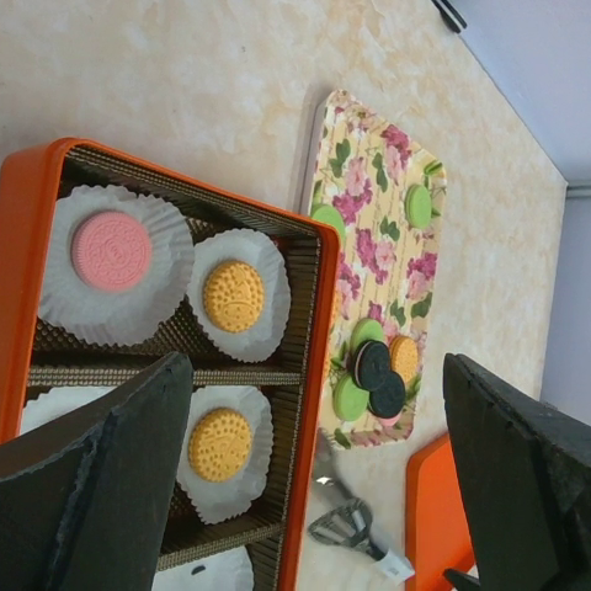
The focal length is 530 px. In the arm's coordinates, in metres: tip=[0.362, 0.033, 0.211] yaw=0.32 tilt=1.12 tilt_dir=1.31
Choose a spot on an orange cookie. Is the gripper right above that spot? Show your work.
Orange cookie: at (235, 292)
Where the gripper would land: (43, 328)
Offset right in the picture ≈ 0.126 m
Offset up in the picture ≈ 0.017 m
Picture right, in the arm's axes = (cos(yaw), sin(yaw)) = (cos(0.32), sin(0.32)) = (0.949, 0.315)
Picture up, in the arm's axes = (-sin(yaw), cos(yaw)) = (-0.315, 0.949)
Move = offset right × picture right + offset up × picture up = 0.126 × (0.949, 0.315) + 0.017 × (-0.315, 0.949) = (0.114, 0.056) m
Target = tip + move = (0.362, 0.033) + (0.114, 0.056) = (0.476, 0.089) m
Length of the move = √(0.114² + 0.056²) = 0.127 m
Lined up (within 0.02 m)? 0.127 ≥ 0.02, so no
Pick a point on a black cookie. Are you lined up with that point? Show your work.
Black cookie: at (369, 366)
Where the gripper would land: (43, 328)
Offset right in the picture ≈ 0.279 m
Offset up in the picture ≈ -0.049 m
Picture right, in the arm's axes = (cos(yaw), sin(yaw)) = (cos(0.32), sin(0.32)) = (0.949, 0.315)
Picture up, in the arm's axes = (-sin(yaw), cos(yaw)) = (-0.315, 0.949)
Move = offset right × picture right + offset up × picture up = 0.279 × (0.949, 0.315) + (-0.049) × (-0.315, 0.949) = (0.280, 0.041) m
Target = tip + move = (0.362, 0.033) + (0.280, 0.041) = (0.642, 0.074) m
Length of the move = √(0.280² + 0.041²) = 0.283 m
Lined up (within 0.02 m)? 0.283 ≥ 0.02, so no
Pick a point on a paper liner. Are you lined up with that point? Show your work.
Paper liner: at (112, 319)
Where the gripper would land: (43, 328)
Offset right in the picture ≈ 0.037 m
Offset up in the picture ≈ 0.004 m
Picture right, in the arm's axes = (cos(yaw), sin(yaw)) = (cos(0.32), sin(0.32)) = (0.949, 0.315)
Picture up, in the arm's axes = (-sin(yaw), cos(yaw)) = (-0.315, 0.949)
Move = offset right × picture right + offset up × picture up = 0.037 × (0.949, 0.315) + 0.004 × (-0.315, 0.949) = (0.034, 0.015) m
Target = tip + move = (0.362, 0.033) + (0.034, 0.015) = (0.396, 0.048) m
Length of the move = √(0.034² + 0.015²) = 0.037 m
Lined up (within 0.02 m)? 0.037 ≥ 0.02, so no
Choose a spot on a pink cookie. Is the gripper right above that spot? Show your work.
Pink cookie: at (112, 239)
Where the gripper would land: (43, 328)
Offset right in the picture ≈ 0.035 m
Offset up in the picture ≈ 0.047 m
Picture right, in the arm's axes = (cos(yaw), sin(yaw)) = (cos(0.32), sin(0.32)) = (0.949, 0.315)
Picture up, in the arm's axes = (-sin(yaw), cos(yaw)) = (-0.315, 0.949)
Move = offset right × picture right + offset up × picture up = 0.035 × (0.949, 0.315) + 0.047 × (-0.315, 0.949) = (0.018, 0.056) m
Target = tip + move = (0.362, 0.033) + (0.018, 0.056) = (0.380, 0.089) m
Length of the move = √(0.018² + 0.056²) = 0.059 m
Lined up (within 0.02 m)? 0.059 ≥ 0.02, so no
